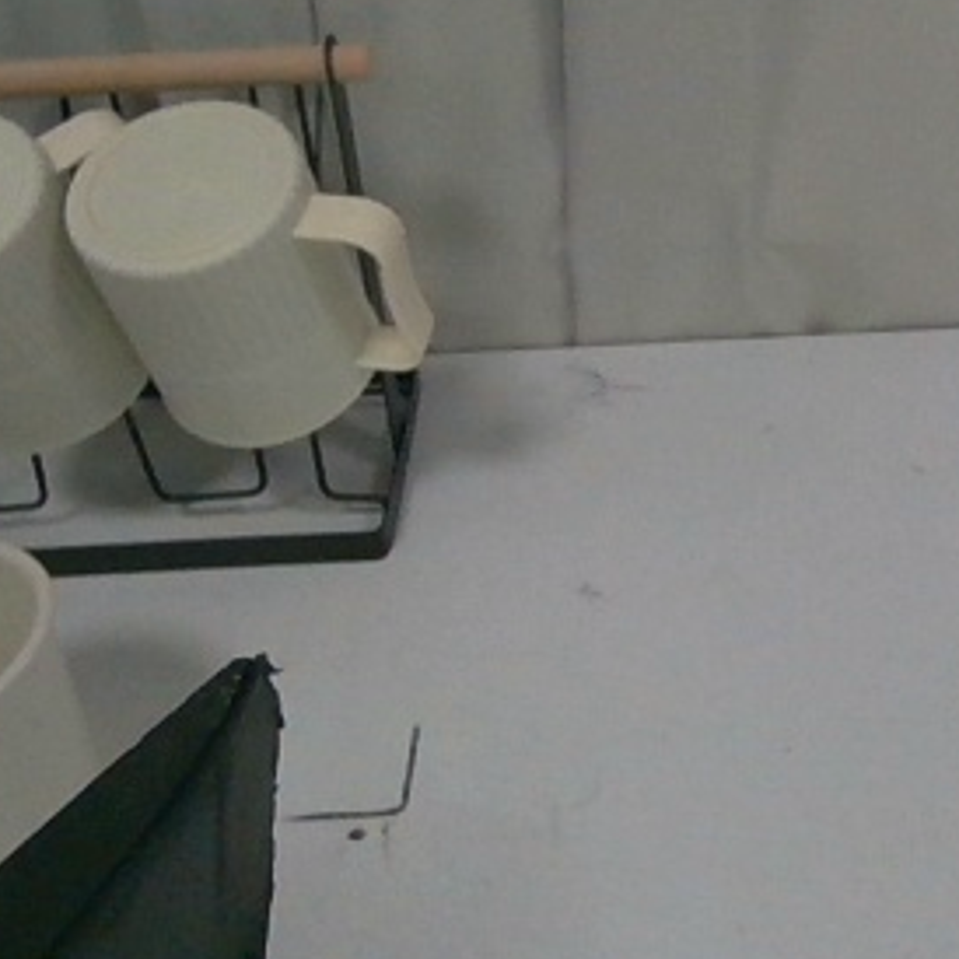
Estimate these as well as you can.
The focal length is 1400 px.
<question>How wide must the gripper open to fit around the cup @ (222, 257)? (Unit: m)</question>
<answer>0.080 m, roughly.</answer>
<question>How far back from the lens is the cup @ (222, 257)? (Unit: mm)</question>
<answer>Depth: 423 mm.</answer>
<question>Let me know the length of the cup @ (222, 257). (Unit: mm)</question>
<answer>It's 117 mm long.</answer>
